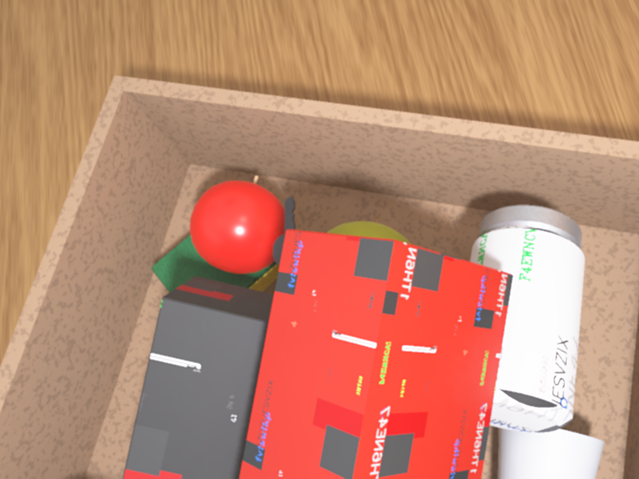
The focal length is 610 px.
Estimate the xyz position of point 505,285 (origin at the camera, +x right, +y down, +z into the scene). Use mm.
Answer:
(97, 24, 312)

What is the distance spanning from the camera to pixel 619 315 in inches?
16.89

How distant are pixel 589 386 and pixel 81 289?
360 mm

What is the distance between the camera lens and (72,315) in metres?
0.423

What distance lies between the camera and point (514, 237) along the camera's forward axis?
354 mm

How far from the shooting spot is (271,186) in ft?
1.702

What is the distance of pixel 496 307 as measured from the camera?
1.008 feet

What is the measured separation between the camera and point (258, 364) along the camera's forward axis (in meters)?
0.332

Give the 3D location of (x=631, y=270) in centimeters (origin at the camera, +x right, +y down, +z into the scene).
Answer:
(23.1, 2.3, 43.7)

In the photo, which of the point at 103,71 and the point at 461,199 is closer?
the point at 461,199

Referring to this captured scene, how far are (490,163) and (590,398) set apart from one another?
180mm

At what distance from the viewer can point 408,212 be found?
1.597 feet

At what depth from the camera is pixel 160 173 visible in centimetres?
49.8

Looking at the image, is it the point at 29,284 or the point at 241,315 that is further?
the point at 29,284

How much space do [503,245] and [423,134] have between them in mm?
87

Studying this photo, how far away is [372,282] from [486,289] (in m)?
0.078

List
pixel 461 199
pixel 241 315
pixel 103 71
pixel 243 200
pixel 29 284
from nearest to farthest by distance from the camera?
1. pixel 241 315
2. pixel 243 200
3. pixel 461 199
4. pixel 29 284
5. pixel 103 71

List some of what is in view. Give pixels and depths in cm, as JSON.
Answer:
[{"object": "jar", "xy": [535, 314], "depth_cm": 32.9}, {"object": "box", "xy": [200, 383], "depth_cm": 33.4}]
